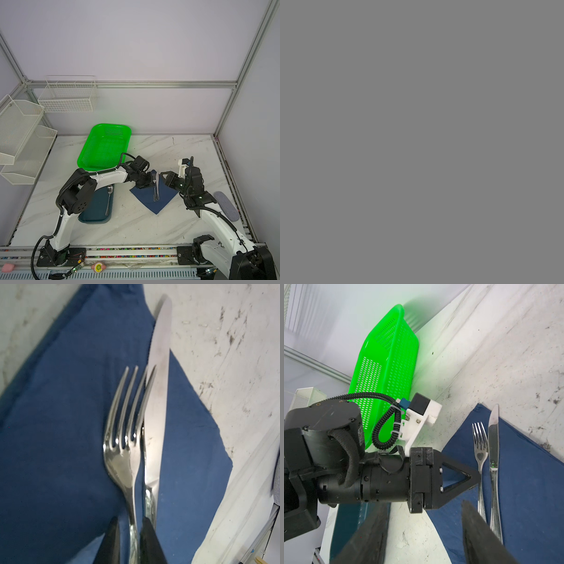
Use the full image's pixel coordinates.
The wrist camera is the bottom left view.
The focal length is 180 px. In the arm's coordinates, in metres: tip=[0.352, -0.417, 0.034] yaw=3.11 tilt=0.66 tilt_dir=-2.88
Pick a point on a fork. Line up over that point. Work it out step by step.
Fork: pixel (121, 441)
Going straight down, the gripper lands at: (123, 520)
Error right in the picture ≈ 0.001 m
Error up in the picture ≈ 0.044 m
Picture right, in the arm's axes = (cos(yaw), sin(yaw)) = (cos(3.11), sin(3.11)) = (-1.000, 0.032)
Picture up, in the arm's axes = (-sin(yaw), cos(yaw)) = (-0.032, -1.000)
Move = error right × picture right + error up × picture up = 0.001 × (-1.000, 0.032) + 0.044 × (-0.032, -1.000) = (-0.002, -0.044) m
Goal = tip + move = (0.352, -0.417) + (-0.002, -0.044) = (0.350, -0.461) m
Distance to move = √((-0.002)² + (-0.044)²) = 0.044 m
Lined up before the move (within 0.02 m)? 0.044 ≥ 0.02, so no
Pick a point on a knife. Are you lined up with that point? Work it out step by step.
Knife: pixel (157, 382)
Going straight down, the gripper lands at: (123, 520)
Error right in the picture ≈ 0.022 m
Error up in the picture ≈ 0.071 m
Picture right, in the arm's axes = (cos(yaw), sin(yaw)) = (cos(3.11), sin(3.11)) = (-1.000, 0.032)
Picture up, in the arm's axes = (-sin(yaw), cos(yaw)) = (-0.032, -1.000)
Move = error right × picture right + error up × picture up = 0.022 × (-1.000, 0.032) + 0.071 × (-0.032, -1.000) = (-0.024, -0.070) m
Goal = tip + move = (0.352, -0.417) + (-0.024, -0.070) = (0.328, -0.487) m
Distance to move = √((-0.024)² + (-0.070)²) = 0.074 m
Lined up (within 0.02 m)? 0.074 ≥ 0.02, so no
